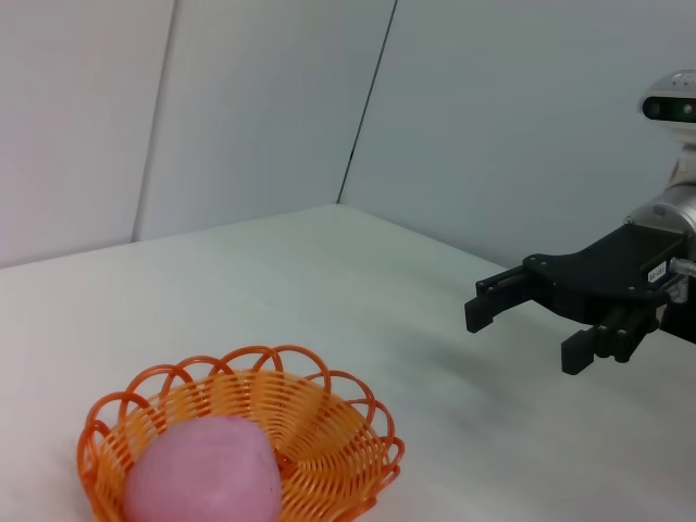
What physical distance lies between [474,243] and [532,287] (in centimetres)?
45.2

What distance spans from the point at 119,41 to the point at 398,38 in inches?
17.76

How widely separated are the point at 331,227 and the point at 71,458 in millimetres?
508

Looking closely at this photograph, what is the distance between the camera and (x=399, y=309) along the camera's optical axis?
602 mm

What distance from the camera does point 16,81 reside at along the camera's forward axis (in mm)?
424

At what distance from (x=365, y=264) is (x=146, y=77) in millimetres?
290

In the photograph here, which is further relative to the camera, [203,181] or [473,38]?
[473,38]

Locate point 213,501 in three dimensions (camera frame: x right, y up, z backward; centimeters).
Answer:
(-4.6, -8.7, -24.4)

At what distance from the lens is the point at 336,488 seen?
0.32 m

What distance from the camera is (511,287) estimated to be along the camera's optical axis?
42.1 cm

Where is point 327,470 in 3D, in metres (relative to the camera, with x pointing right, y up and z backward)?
(-0.006, -0.103, -0.334)

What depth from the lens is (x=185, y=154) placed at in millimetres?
590

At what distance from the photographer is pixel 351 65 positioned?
79.1 cm

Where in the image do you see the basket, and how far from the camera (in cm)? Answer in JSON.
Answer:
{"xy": [337, 436], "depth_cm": 35.3}

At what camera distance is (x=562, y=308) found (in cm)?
40.3

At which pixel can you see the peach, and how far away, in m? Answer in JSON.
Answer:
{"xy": [202, 476], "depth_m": 0.249}

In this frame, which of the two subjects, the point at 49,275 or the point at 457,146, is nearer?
the point at 49,275

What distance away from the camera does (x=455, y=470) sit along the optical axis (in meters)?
0.39

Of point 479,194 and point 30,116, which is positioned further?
point 479,194
